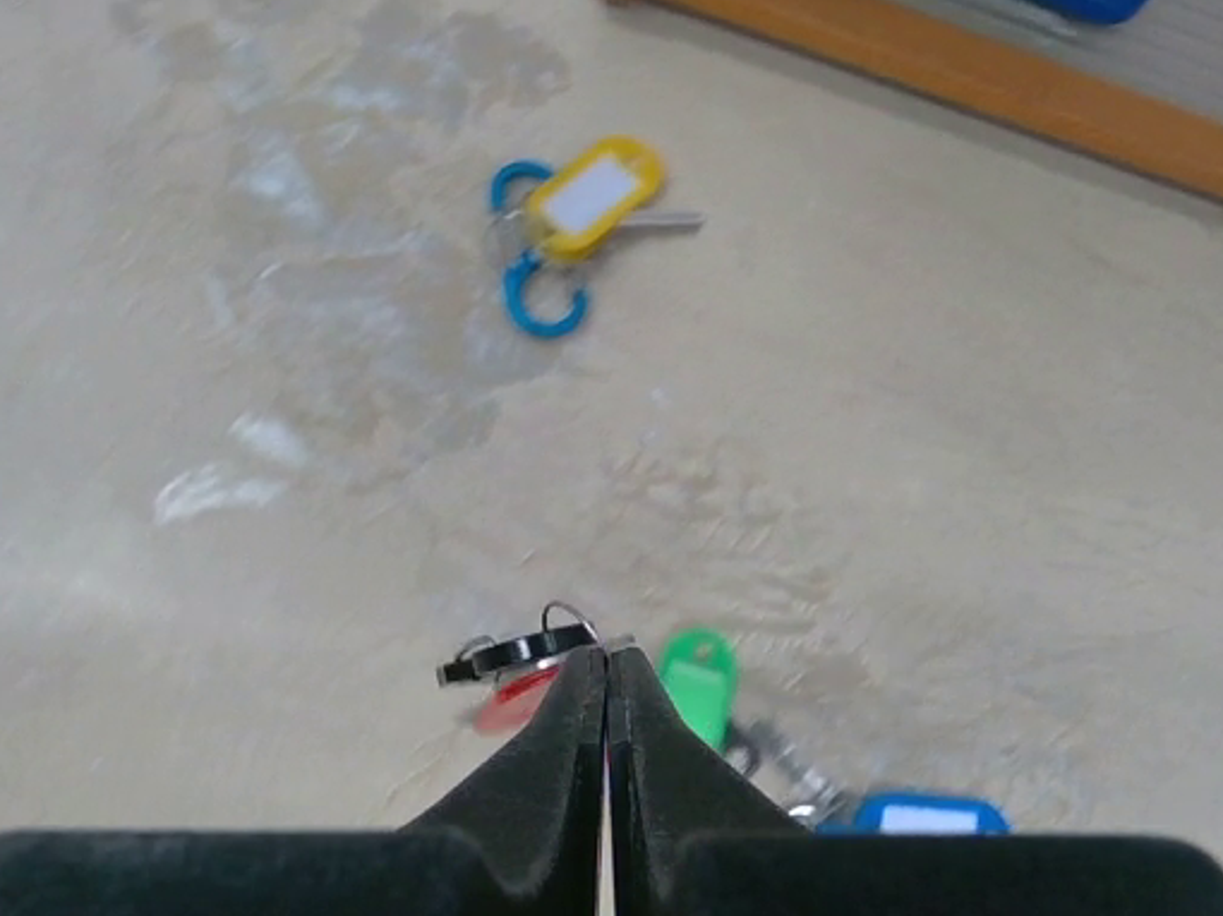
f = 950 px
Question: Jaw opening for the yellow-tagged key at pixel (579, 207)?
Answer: ~22 mm

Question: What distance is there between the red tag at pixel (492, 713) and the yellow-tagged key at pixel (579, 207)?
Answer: ~141 mm

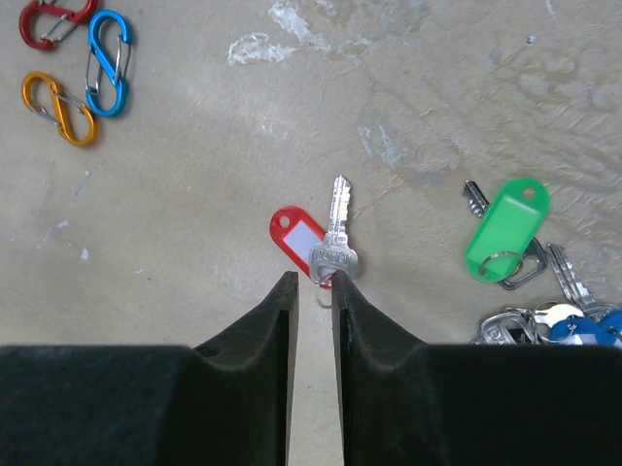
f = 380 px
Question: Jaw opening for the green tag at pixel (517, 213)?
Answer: ~21 mm

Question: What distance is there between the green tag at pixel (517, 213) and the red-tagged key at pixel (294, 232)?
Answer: ~101 mm

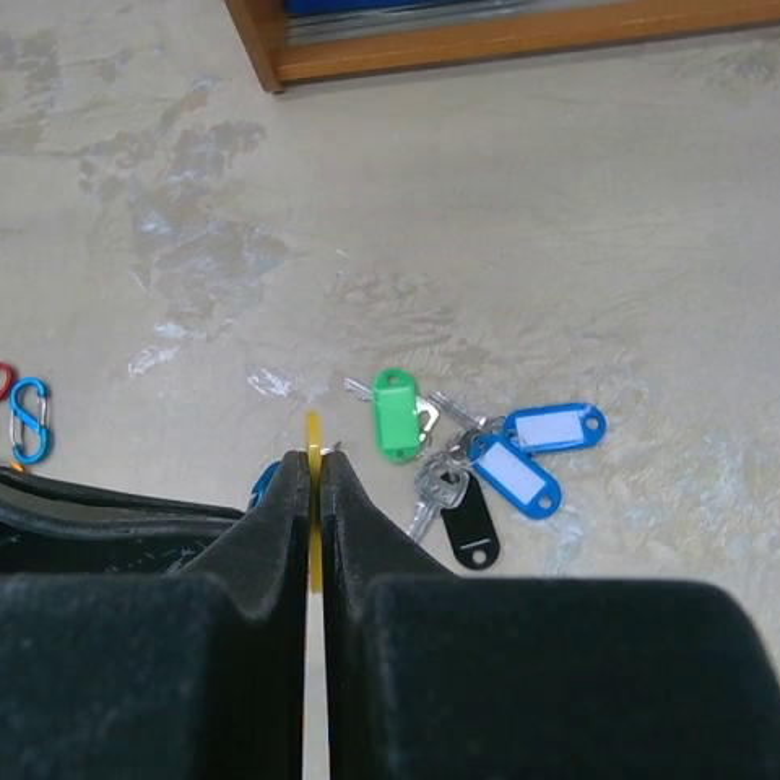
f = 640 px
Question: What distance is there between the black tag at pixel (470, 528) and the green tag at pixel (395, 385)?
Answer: ~80 mm

